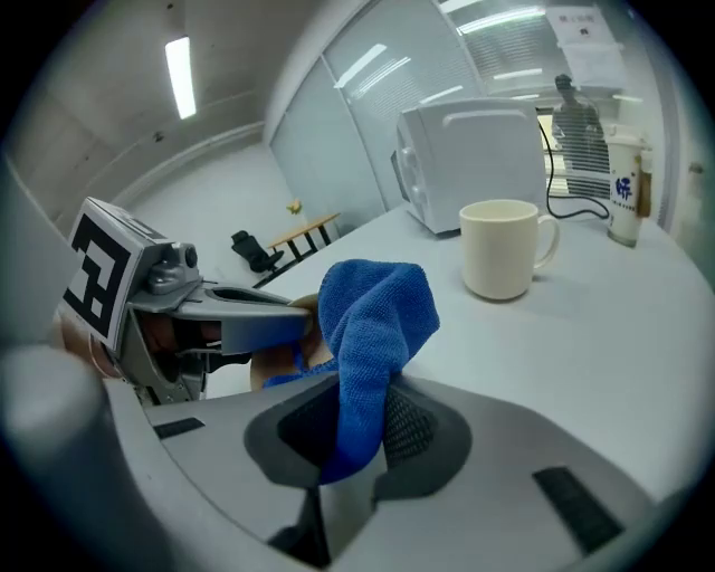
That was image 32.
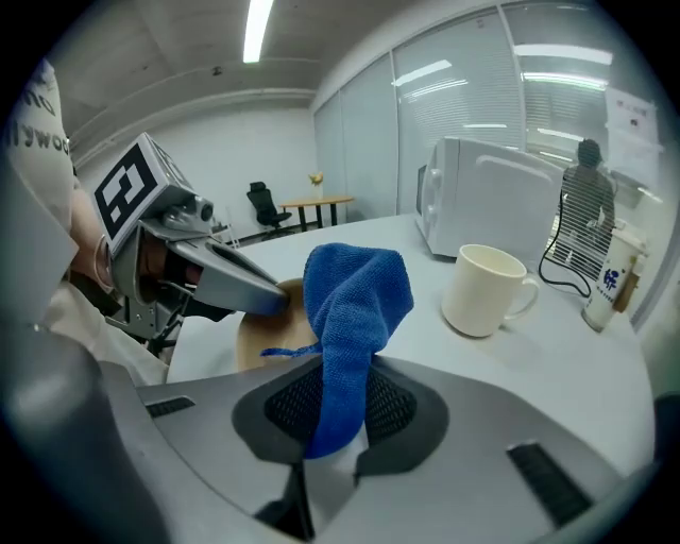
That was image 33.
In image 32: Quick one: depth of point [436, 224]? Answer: 11.7 inches
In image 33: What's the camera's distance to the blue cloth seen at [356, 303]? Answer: 3.3 inches
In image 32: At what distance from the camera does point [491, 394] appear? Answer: 3.8 inches
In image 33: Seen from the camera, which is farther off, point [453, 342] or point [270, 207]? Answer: point [270, 207]
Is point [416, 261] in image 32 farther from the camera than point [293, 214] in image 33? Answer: no
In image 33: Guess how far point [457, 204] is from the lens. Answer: 10.0 inches
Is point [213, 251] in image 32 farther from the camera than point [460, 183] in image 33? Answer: yes
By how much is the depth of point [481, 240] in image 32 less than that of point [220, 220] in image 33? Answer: 99.1 inches
